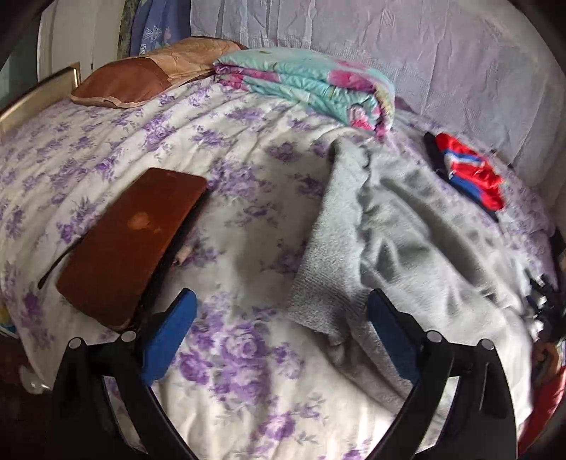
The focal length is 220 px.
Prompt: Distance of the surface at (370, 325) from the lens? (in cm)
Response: 10.5

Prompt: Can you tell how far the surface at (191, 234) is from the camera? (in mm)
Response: 171

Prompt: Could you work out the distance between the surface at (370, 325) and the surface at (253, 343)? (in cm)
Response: 7.0

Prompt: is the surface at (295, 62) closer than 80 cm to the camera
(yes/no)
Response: yes

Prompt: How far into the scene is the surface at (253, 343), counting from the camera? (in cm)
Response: 12.1

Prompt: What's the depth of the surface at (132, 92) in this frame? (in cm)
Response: 30.5

